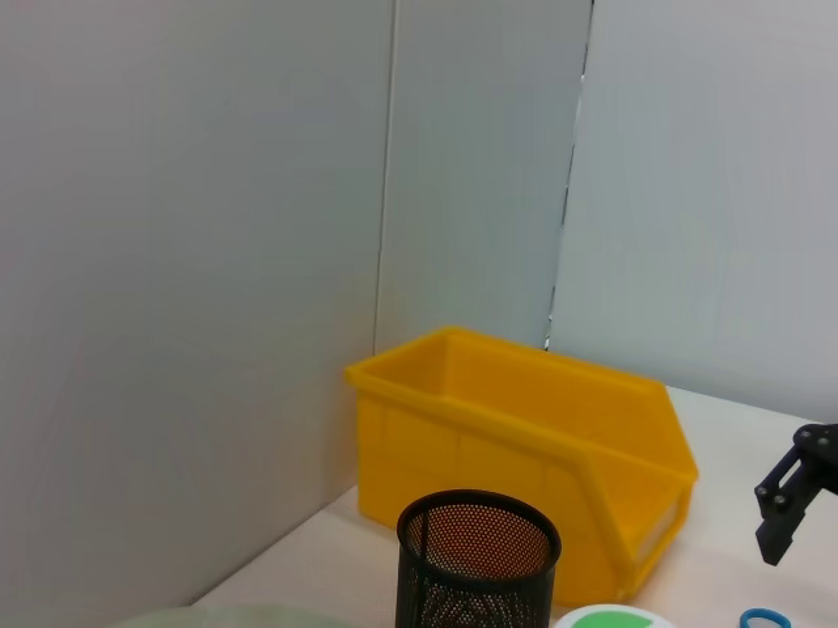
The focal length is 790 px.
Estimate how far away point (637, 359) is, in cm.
94.4
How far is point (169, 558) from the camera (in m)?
0.474
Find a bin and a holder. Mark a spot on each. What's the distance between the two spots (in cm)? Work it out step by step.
Bin: at (524, 433), depth ≈ 48.9 cm
Holder: at (478, 556), depth ≈ 45.4 cm
Gap across the image ≈ 7.2 cm
Depth gap = 48.9 - 45.4 = 3.5 cm
Total distance = sqrt(gap across the image^2 + depth gap^2) = sqrt(7.2^2 + 3.5^2) = 8.0 cm
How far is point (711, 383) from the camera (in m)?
0.911
